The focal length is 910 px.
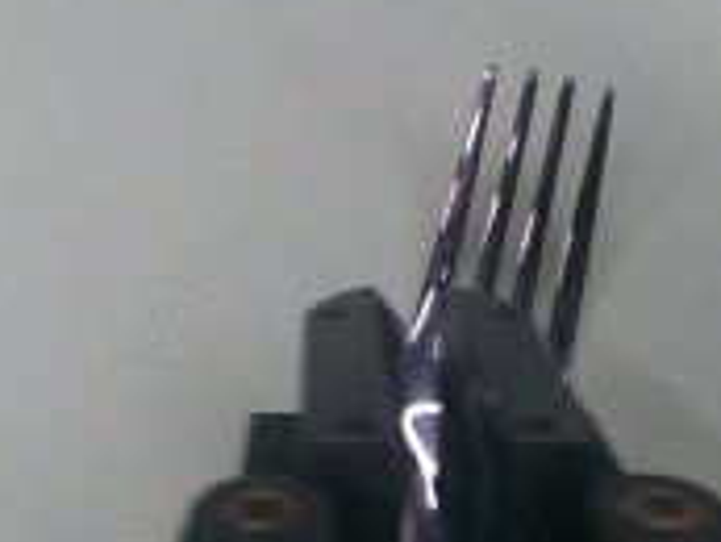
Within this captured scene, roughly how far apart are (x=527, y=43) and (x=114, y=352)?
85 mm

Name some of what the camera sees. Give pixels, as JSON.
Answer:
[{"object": "fork", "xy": [423, 444]}]

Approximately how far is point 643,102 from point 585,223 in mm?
23

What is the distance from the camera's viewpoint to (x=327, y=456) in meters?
0.073

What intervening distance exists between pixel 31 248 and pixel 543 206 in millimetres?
85

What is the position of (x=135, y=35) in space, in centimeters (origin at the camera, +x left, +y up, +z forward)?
(4.0, 4.2, 16.1)

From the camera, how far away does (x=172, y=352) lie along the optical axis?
144 mm

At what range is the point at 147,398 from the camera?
142mm

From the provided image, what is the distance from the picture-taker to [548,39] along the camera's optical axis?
152 millimetres

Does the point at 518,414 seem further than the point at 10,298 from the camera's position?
No

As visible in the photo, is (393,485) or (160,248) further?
(160,248)

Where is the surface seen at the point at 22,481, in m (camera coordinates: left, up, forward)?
(0.053, -0.033, 0.140)

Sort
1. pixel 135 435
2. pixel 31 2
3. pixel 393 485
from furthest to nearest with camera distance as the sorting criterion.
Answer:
pixel 31 2 → pixel 135 435 → pixel 393 485

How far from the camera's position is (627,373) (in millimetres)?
136

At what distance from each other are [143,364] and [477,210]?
0.059 meters

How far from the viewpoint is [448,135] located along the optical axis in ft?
0.490

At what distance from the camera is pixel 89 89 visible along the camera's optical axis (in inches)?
6.26

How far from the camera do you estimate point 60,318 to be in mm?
147
